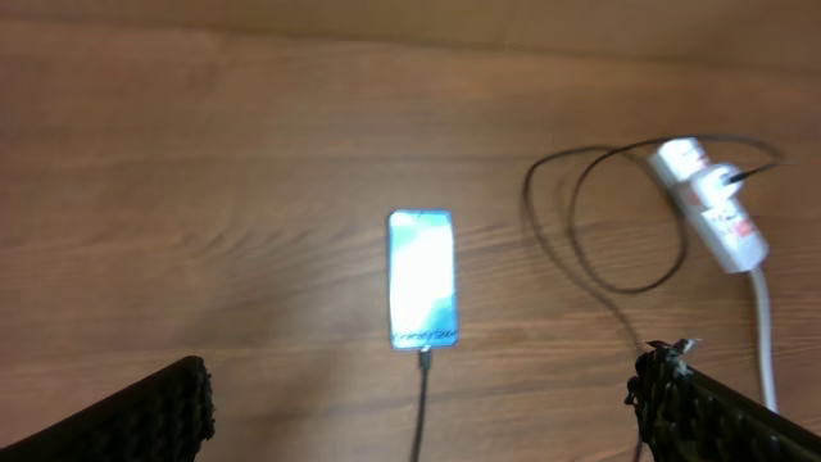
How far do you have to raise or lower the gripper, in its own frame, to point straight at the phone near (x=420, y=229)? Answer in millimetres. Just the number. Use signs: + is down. 144
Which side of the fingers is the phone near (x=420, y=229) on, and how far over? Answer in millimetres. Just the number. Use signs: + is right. 10
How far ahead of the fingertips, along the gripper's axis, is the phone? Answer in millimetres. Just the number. 378
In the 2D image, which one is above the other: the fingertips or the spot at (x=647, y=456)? the fingertips
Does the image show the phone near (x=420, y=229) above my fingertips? yes
